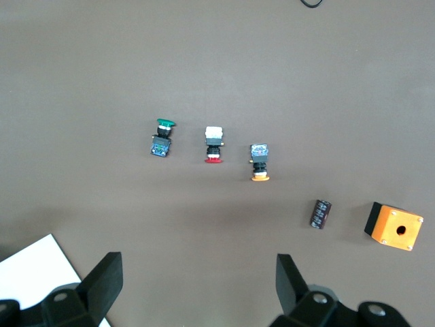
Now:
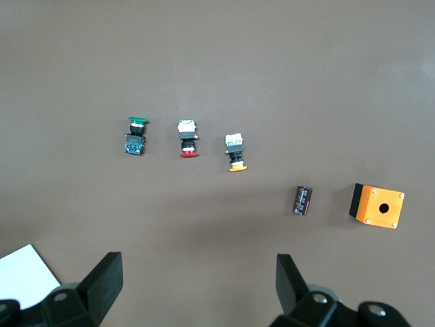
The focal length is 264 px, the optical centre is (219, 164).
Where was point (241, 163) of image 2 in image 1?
[264, 173]
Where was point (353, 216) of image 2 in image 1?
[369, 234]
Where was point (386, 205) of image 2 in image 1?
[403, 227]
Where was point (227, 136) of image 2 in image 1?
[253, 146]
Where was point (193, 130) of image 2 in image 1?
[220, 137]
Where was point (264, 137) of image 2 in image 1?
[288, 150]
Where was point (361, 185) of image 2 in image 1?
[380, 205]
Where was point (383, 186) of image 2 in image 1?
[402, 207]
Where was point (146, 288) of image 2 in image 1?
[159, 285]
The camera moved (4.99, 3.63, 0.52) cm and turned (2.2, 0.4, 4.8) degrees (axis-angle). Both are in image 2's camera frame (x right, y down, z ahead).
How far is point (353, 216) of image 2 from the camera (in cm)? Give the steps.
In image 1: (369, 234)
Lens distortion: small
Without the rotation = (369, 234) rotated by (-2.2, -0.4, -4.8) degrees = (374, 232)
Disparity in x = 374 − 353 = 21 px
Pixels from centre = 374 − 219 = 155 px
Depth = (focal length × move right − pixels from centre × move ahead) ÷ disparity = (264 × 4.99 − 155 × 0.52) ÷ 21 = (1317.36 − 80.6) ÷ 21 = 1236.76 ÷ 21 = 58.9 cm
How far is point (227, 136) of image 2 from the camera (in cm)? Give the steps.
In image 1: (253, 146)
Lens distortion: small
Without the rotation = (253, 146) rotated by (-2.2, -0.4, -4.8) degrees = (250, 153)
Disparity in x = 250 − 227 = 23 px
Pixels from centre = 250 − 219 = 31 px
Depth = (focal length × move right − pixels from centre × move ahead) ÷ disparity = (264 × 4.99 − 31 × 0.52) ÷ 23 = (1317.36 − 16.12) ÷ 23 = 1301.24 ÷ 23 = 56.6 cm
